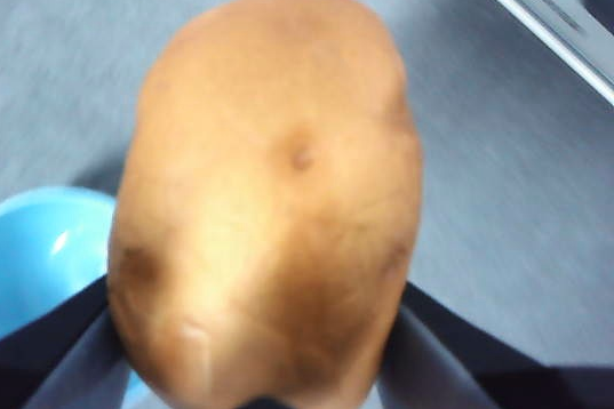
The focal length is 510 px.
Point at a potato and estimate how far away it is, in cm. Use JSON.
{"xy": [266, 218], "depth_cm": 7.6}
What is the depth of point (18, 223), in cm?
27.3
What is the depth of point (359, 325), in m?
0.081
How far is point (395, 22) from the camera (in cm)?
29.5
